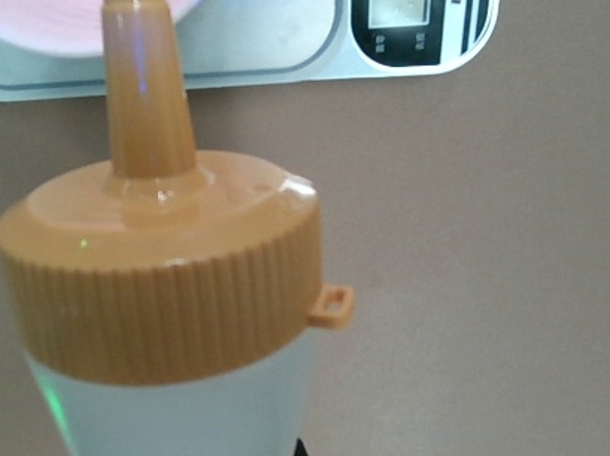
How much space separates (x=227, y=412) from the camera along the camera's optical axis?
96 millimetres

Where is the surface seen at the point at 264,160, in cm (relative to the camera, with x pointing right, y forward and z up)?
(-1.8, 25.9, 3.0)

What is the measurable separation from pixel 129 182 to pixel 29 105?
18.2 centimetres

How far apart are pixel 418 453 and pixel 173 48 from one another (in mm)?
312

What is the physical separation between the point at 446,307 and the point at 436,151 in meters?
0.084

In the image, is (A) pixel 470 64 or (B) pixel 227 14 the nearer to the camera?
(B) pixel 227 14

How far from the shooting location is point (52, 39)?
0.392ft

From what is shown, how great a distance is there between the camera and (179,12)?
11.7 centimetres

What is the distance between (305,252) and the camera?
26.8 centimetres

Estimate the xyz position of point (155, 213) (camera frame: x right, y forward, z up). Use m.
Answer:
(-0.023, 0.089, 0.002)

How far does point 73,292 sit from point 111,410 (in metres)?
0.024

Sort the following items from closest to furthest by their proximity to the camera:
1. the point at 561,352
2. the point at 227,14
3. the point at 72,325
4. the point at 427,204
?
the point at 72,325
the point at 227,14
the point at 427,204
the point at 561,352

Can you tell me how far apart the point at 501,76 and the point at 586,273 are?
0.357 feet

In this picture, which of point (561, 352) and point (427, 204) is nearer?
point (427, 204)

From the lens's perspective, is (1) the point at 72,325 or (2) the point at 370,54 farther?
(2) the point at 370,54

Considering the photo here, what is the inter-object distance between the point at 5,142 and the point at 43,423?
0.180 meters

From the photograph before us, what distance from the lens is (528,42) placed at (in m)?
0.240

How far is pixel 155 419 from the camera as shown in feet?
0.300

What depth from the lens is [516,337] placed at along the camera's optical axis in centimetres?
30.6

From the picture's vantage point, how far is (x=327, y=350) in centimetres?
30.9

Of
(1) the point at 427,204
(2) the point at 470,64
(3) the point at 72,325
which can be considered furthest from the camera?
(1) the point at 427,204

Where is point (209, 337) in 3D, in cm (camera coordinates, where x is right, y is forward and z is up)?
(-1.4, 8.5, -1.6)

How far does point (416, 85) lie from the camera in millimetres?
247
